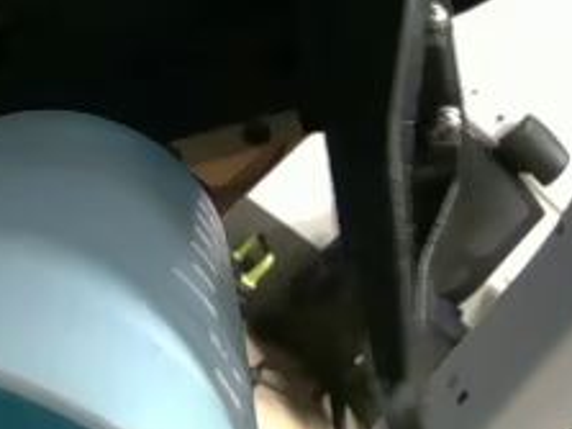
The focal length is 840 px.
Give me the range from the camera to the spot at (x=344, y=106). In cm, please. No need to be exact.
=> approx. 11 cm
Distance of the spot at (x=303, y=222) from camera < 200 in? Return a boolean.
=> true
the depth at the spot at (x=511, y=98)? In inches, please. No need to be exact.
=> approx. 115 in
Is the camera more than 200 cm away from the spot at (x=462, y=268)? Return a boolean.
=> true
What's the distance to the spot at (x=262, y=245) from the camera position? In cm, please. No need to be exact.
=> approx. 297 cm
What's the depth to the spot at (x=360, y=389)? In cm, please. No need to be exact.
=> approx. 287 cm
